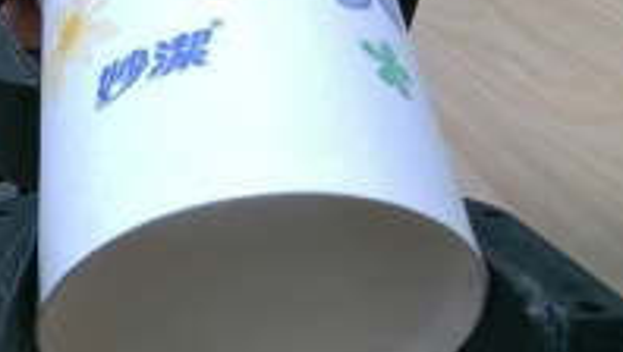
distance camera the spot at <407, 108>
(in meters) 0.071 meters
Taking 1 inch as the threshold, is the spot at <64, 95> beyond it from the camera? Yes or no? yes
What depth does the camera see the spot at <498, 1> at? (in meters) 0.399 meters
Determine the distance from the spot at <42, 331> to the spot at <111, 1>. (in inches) 1.4 inches
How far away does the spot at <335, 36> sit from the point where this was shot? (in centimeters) 6.9 centimeters
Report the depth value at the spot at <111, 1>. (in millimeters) 71 millimeters
